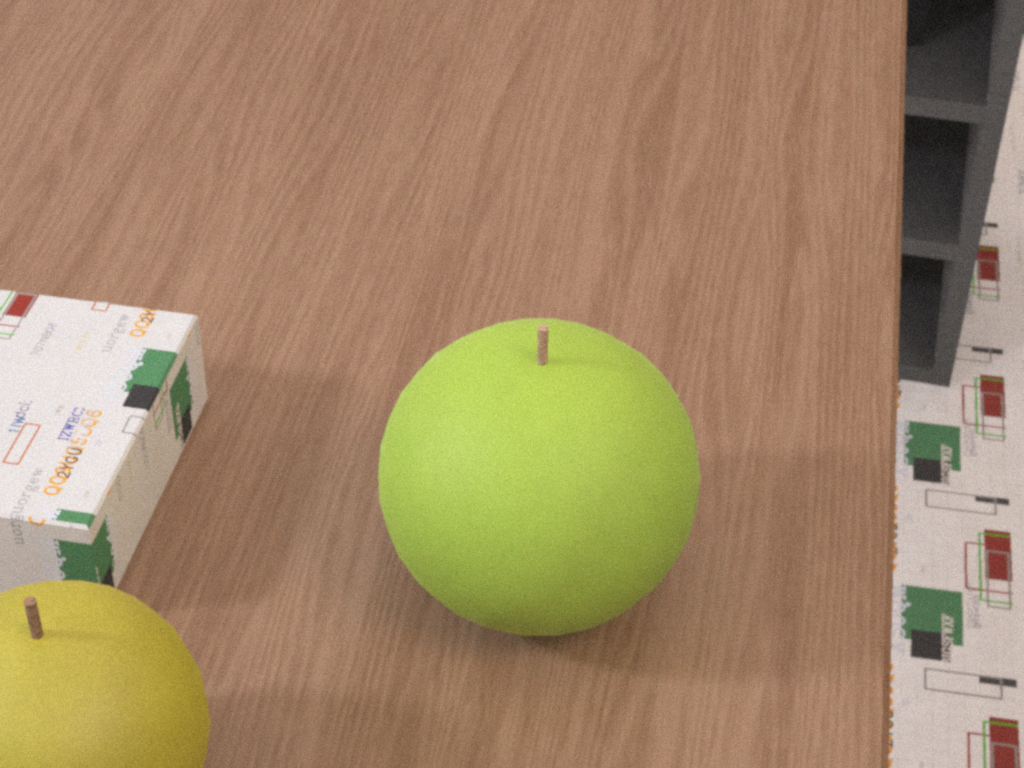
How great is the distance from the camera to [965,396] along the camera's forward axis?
5.785 ft

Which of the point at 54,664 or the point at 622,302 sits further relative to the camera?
the point at 622,302

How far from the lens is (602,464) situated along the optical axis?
1.410ft

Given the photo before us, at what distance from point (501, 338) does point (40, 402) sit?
12.6cm

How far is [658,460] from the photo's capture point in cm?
43.8

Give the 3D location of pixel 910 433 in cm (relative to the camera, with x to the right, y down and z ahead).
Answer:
(35.8, 4.4, 172.3)

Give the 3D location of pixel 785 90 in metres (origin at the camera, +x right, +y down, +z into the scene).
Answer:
(0.095, -0.102, 0.669)

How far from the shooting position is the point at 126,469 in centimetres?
47.8

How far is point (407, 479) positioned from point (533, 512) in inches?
1.29

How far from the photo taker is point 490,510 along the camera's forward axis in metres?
0.429

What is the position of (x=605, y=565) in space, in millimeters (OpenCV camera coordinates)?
(21, 41, 434)

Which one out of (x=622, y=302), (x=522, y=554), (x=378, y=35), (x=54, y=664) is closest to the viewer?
(x=54, y=664)

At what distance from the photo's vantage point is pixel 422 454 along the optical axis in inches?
17.26

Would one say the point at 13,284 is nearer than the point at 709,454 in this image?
No

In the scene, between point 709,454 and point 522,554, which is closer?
point 522,554

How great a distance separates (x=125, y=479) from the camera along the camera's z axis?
0.479 metres

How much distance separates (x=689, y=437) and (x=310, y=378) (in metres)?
0.138

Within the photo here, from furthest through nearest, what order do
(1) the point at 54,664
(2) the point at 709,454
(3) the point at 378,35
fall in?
(3) the point at 378,35
(2) the point at 709,454
(1) the point at 54,664

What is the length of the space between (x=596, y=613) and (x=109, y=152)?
0.902 feet

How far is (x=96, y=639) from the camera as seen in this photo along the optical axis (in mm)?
394

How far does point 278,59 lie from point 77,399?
22.5cm

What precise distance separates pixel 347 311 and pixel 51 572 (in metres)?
0.138

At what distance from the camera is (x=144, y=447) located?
1.608 feet
